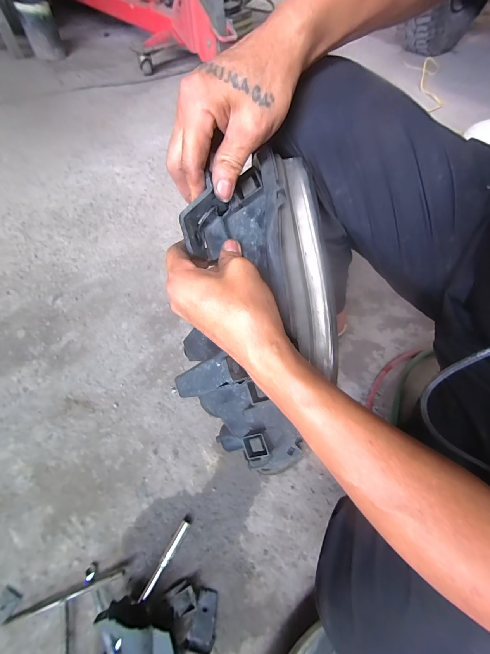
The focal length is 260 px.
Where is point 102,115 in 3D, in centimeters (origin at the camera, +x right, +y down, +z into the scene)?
(-63.2, -94.6, 120.5)

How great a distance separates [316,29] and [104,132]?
1.303 meters

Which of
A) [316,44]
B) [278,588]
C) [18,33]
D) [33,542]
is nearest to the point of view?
[316,44]

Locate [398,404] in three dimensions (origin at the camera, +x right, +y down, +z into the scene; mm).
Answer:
(333, 167, 546)

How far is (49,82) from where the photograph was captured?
1336mm

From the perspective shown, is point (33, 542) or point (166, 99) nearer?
point (33, 542)

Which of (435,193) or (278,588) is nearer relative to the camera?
(435,193)

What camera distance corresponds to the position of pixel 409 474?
0.520ft

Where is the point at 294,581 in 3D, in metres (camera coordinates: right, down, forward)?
(0.082, 0.410, 0.415)

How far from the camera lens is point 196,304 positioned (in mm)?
208

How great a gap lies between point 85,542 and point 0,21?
2.231 m

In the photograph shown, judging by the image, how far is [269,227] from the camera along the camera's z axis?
236 millimetres

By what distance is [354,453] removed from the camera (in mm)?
172

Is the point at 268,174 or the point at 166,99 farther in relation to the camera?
the point at 166,99

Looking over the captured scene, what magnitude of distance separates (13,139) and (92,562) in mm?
1502

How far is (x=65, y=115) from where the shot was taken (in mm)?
1188

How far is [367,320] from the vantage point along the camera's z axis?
663mm

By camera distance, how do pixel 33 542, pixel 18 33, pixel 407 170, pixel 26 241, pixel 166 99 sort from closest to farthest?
pixel 407 170 → pixel 33 542 → pixel 26 241 → pixel 166 99 → pixel 18 33

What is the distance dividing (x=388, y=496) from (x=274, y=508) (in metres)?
0.380

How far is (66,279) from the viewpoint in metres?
0.753

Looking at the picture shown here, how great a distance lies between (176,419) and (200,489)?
0.467 feet

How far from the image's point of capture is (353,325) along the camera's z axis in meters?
0.656

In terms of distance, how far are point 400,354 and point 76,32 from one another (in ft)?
8.679
